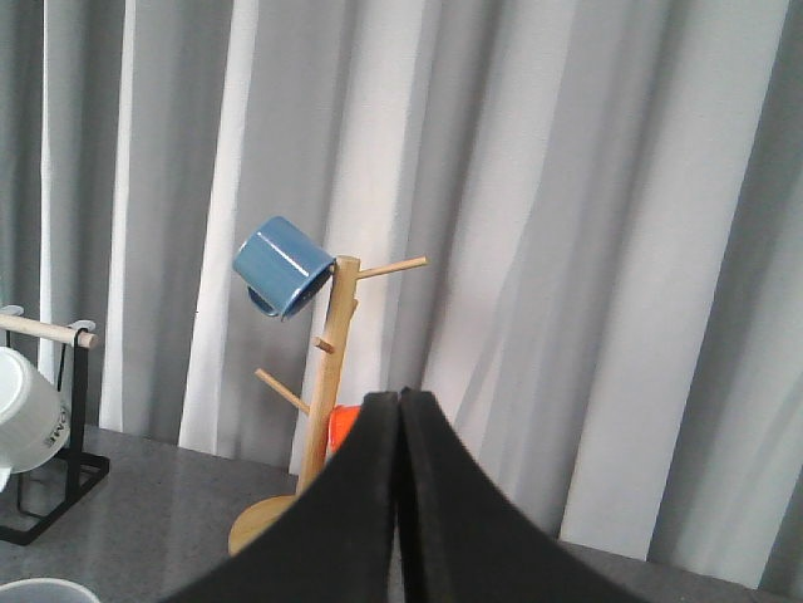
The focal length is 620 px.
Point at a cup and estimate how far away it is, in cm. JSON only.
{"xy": [282, 266], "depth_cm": 53.2}
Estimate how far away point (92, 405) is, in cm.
75.4
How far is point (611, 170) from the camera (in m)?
0.61
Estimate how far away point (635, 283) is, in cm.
61.2
